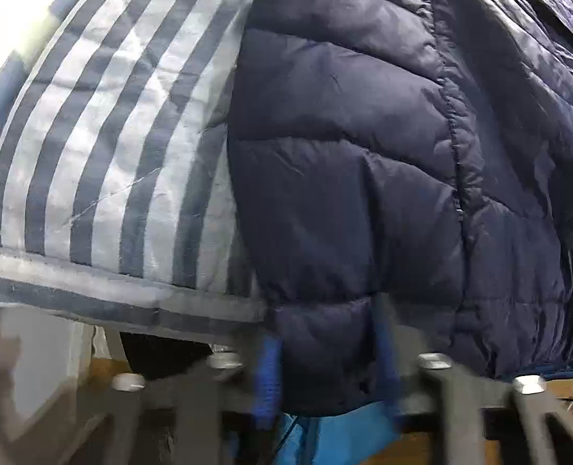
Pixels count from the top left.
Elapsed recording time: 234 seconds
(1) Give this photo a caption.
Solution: A dark quilted puffer garment lies beside a striped fabric item.
(2) Tell me the distance from the viewpoint to the point at pixel <106, 160>.
Solution: Estimated at 111 mm.
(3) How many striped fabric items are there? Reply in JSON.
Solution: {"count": 1}
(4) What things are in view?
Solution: In view are a dark puffy quilted garment, a grey-and-white striped fabric item, and blurry gripper parts along the bottom edge.
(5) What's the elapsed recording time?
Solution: The elapsed recording time is 234 seconds.
